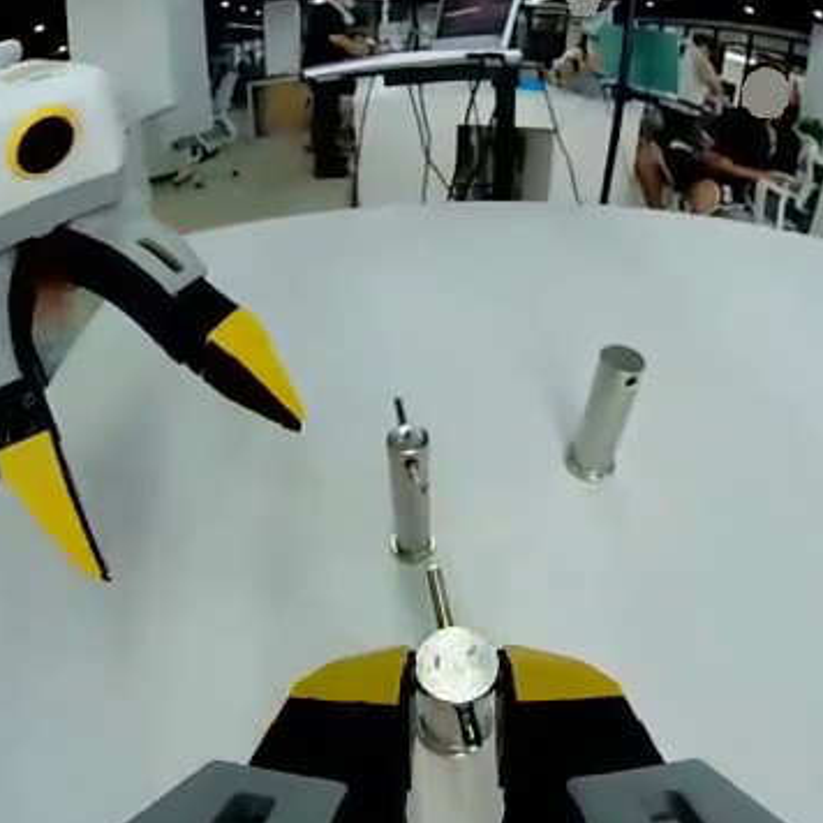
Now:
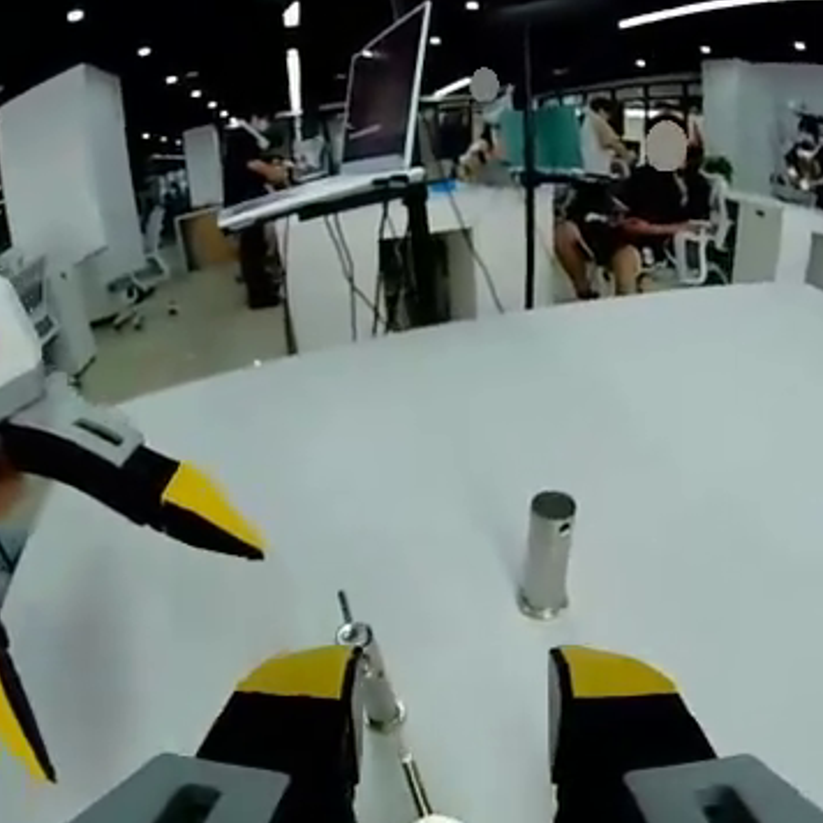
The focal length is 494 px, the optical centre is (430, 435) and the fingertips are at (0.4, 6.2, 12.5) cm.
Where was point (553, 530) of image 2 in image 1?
[619, 382]
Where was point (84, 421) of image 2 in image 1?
[148, 242]
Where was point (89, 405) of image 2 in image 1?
[157, 225]
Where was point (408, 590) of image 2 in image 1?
[458, 431]
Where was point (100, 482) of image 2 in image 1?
[150, 311]
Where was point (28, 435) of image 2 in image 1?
[89, 245]
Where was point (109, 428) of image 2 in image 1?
[172, 254]
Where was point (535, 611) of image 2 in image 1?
[581, 470]
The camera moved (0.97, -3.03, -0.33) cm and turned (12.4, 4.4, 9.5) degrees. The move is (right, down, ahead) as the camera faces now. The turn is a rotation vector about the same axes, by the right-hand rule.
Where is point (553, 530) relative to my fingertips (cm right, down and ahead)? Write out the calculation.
In image 1: (619, 382)
Lens distortion: too large to triangulate
Depth by eye ~ 19.8 cm
Right of the camera ~ 5.1 cm
Down from the camera ~ 3.9 cm
From the fingertips = (right, down, depth) - fingertips = (5.1, 3.9, 19.8) - (0.4, 6.2, 12.5) = (4.7, -2.3, 7.3) cm
Between the fingers? no
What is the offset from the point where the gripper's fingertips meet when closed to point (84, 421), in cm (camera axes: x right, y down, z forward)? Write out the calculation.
In image 1: (148, 242)
Lens distortion: too large to triangulate
Depth by eye ~ 17.8 cm
Right of the camera ~ -15.2 cm
Down from the camera ~ -0.6 cm
From the fingertips = (right, down, depth) - fingertips = (-15.2, -0.6, 17.8) - (0.4, 6.2, 12.5) = (-15.6, -6.8, 5.3) cm
Between the fingers? no
